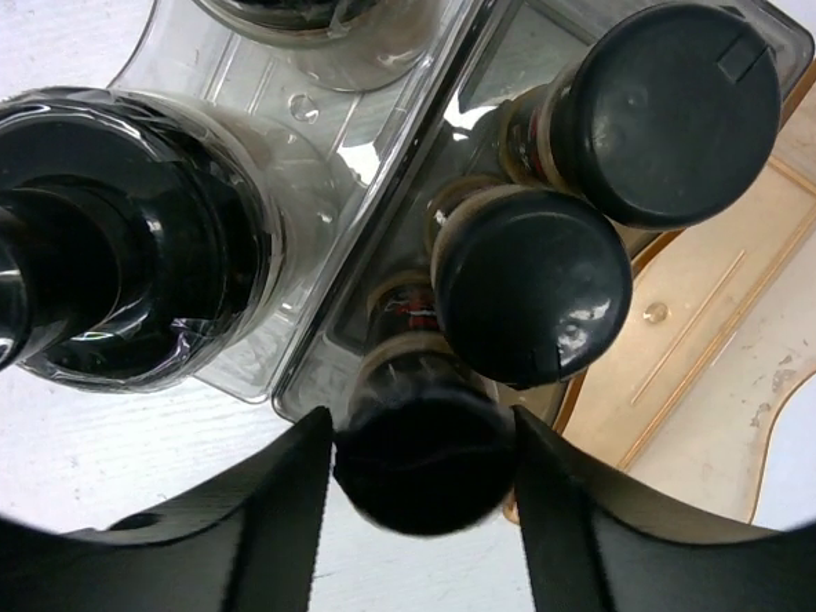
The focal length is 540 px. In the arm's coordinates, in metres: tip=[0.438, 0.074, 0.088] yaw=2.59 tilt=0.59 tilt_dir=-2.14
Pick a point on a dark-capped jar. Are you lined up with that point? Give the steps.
Dark-capped jar: at (422, 477)
Going straight down, the gripper lands at: (420, 404)
Error right in the image ≈ 0.001 m
Error up in the image ≈ -0.001 m
Image right, in the arm's axes = (cos(yaw), sin(yaw)) = (cos(2.59), sin(2.59)) = (-0.852, 0.524)
Image up, in the arm's axes = (-sin(yaw), cos(yaw)) = (-0.524, -0.852)
Move = error right × image right + error up × image up = 0.001 × (-0.852, 0.524) + (-0.001) × (-0.524, -0.852) = (0.000, 0.001) m
Target = tip + move = (0.438, 0.074) + (0.000, 0.001) = (0.438, 0.075) m
Length of the move = √(0.000² + 0.001²) = 0.001 m
Lined up (within 0.02 m)? 0.001 < 0.02, so yes
